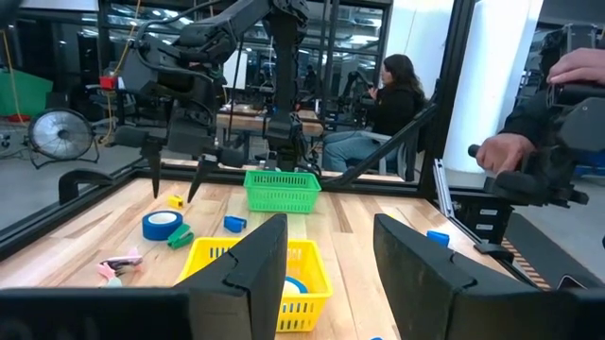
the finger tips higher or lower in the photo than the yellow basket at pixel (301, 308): higher
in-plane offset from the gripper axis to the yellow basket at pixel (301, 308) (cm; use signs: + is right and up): (-1.4, -17.7)
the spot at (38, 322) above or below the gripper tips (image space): below
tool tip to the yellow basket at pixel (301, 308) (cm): 22.9
